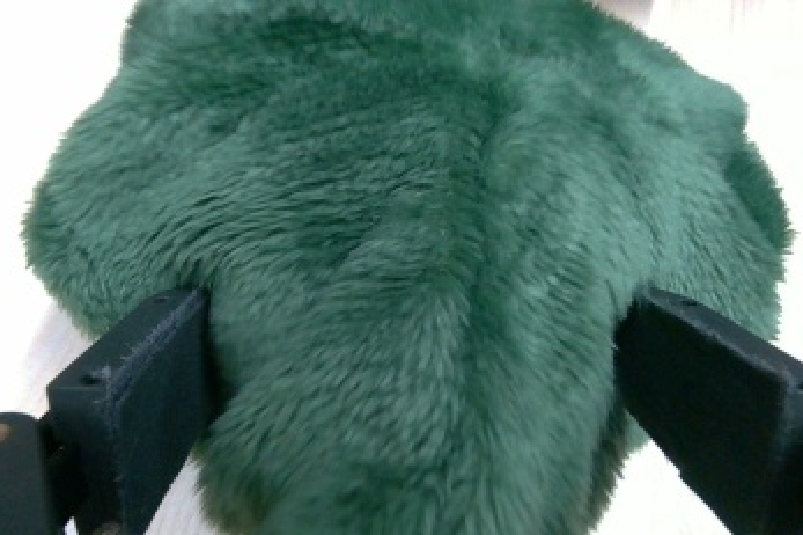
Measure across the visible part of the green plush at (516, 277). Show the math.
Real span ≈ 13.3 cm
Edge pixels: (42, 277), (778, 277)
Span in the image = 778 - 42 = 736 px
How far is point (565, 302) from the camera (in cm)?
7.3
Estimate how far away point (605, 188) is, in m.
0.08
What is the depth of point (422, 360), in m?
0.07
